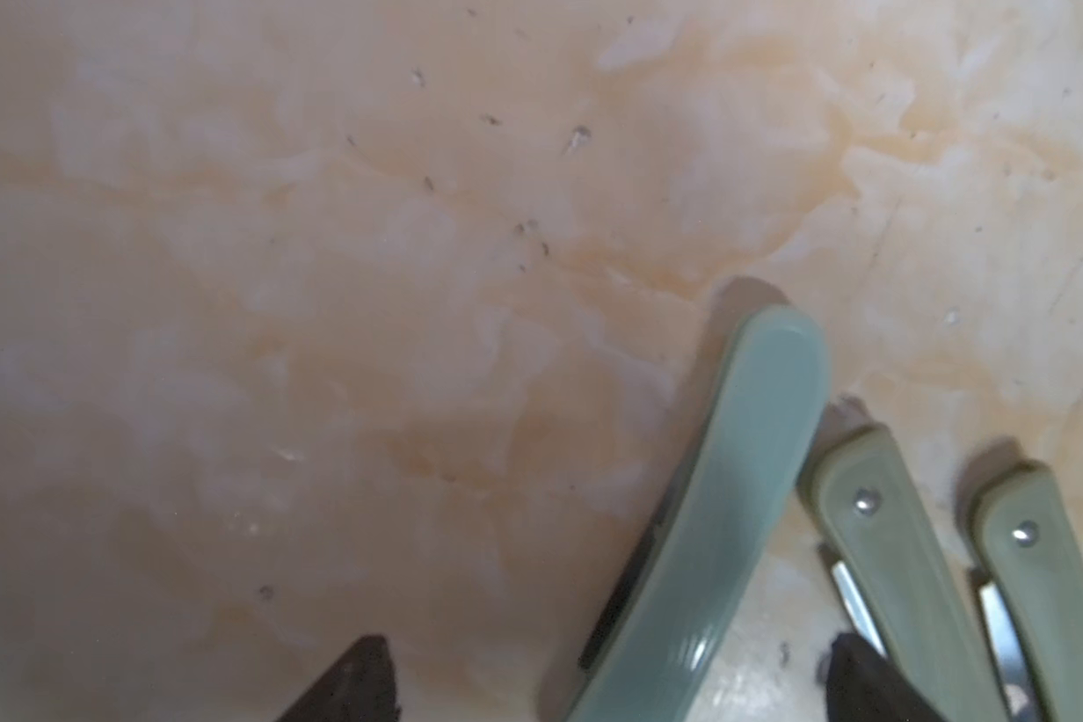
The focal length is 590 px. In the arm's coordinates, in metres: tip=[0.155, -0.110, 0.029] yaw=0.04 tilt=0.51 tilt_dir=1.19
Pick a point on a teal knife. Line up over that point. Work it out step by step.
Teal knife: pixel (693, 559)
Spot straight below the gripper: (579, 597)
Error right in the picture ≈ 0.020 m
Error up in the picture ≈ 0.009 m
Picture right, in the arm's axes = (cos(yaw), sin(yaw)) = (cos(0.04), sin(0.04)) = (0.999, 0.040)
Picture up, in the arm's axes = (-sin(yaw), cos(yaw)) = (-0.040, 0.999)
Move = error right × picture right + error up × picture up = 0.020 × (0.999, 0.040) + 0.009 × (-0.040, 0.999) = (0.020, 0.010) m
Target = tip + move = (0.155, -0.110) + (0.020, 0.010) = (0.175, -0.100) m
Length of the move = √(0.020² + 0.010²) = 0.022 m
Lined up to begin with (within 0.02 m)? 0.022 ≥ 0.02, so no
